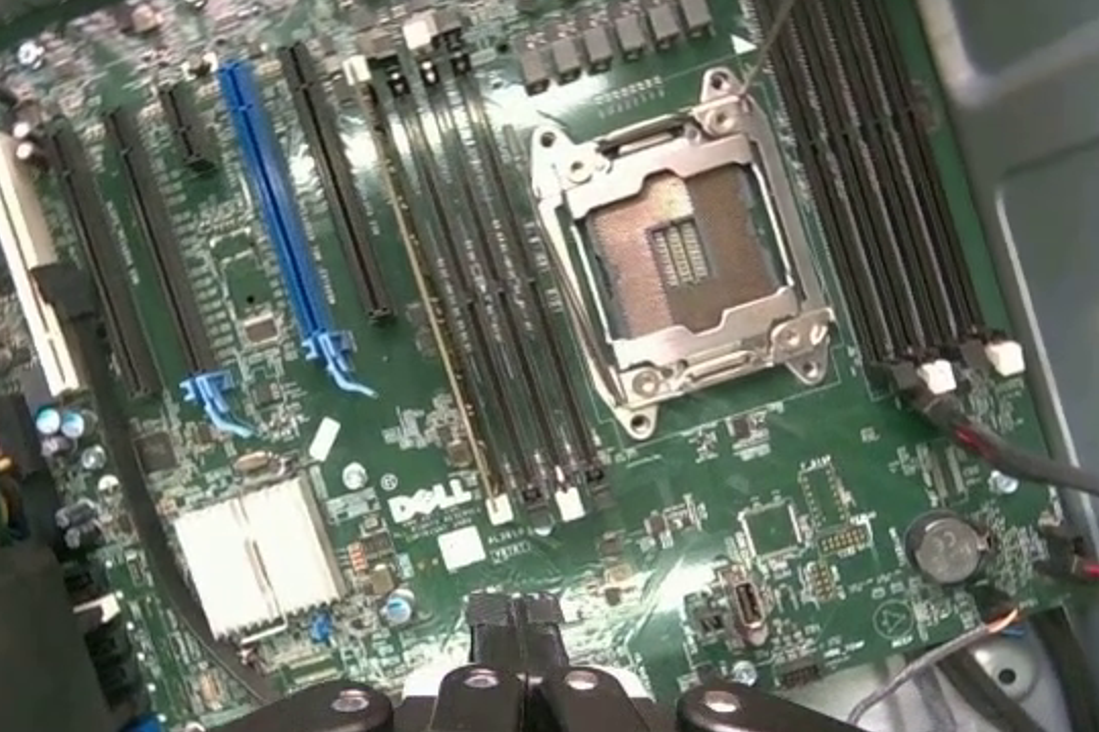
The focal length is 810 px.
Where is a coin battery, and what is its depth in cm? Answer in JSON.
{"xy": [940, 543], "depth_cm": 24.9}
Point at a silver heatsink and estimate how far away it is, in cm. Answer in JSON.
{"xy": [255, 555], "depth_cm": 25.7}
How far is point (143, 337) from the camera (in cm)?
26.4
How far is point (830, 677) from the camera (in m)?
0.264
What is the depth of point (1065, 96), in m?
0.204
